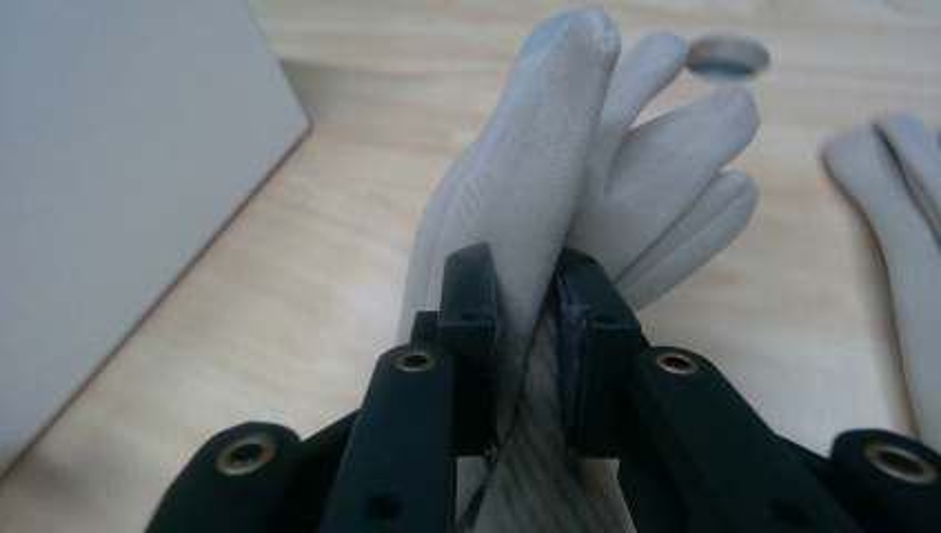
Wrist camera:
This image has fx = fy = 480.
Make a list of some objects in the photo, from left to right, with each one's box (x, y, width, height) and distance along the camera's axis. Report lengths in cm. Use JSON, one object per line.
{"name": "white box", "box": [0, 0, 308, 473], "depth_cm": 21.9}
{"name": "round metal object", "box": [215, 433, 62, 42], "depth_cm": 7.0}
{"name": "round metal object", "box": [395, 351, 40, 22], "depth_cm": 8.6}
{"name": "round metal object", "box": [655, 353, 44, 22], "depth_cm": 8.5}
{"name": "round metal object", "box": [686, 33, 84, 49], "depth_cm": 29.9}
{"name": "round metal object", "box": [863, 442, 76, 42], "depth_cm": 6.5}

